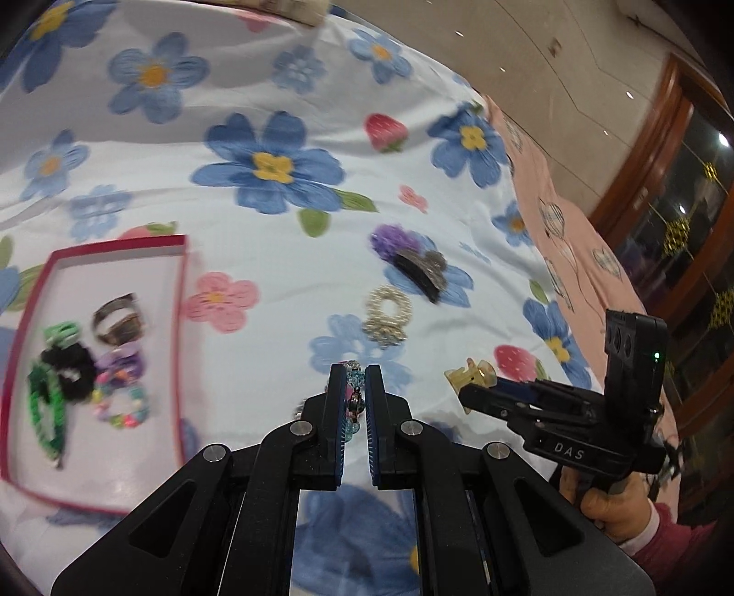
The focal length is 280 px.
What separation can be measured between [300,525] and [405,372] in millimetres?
192

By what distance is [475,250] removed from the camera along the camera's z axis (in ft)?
2.012

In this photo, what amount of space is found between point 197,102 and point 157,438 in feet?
1.613

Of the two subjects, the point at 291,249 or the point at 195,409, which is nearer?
the point at 195,409

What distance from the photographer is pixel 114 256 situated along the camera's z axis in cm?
25.2

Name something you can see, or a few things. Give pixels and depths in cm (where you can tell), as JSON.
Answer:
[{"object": "purple scrunchie", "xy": [392, 239], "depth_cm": 42.2}, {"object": "bed cover", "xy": [257, 257], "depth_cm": 32.9}, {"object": "red-rimmed tray", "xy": [181, 317]}]

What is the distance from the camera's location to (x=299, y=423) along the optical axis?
8.1 centimetres

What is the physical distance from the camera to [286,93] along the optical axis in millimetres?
426

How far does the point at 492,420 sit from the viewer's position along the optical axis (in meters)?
0.276

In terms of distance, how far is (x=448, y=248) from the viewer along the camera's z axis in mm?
510

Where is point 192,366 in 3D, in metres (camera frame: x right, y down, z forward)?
(-0.144, 0.058, 0.219)

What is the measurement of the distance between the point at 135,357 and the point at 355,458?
0.210 metres

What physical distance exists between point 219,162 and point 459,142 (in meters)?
0.578

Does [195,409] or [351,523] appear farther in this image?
[195,409]

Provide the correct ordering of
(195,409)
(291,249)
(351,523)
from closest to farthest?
(351,523) < (195,409) < (291,249)

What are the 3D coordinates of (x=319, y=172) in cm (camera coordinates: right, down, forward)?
(-6.7, -24.9, 50.2)

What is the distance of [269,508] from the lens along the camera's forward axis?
48mm

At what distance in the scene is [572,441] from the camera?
0.111 metres
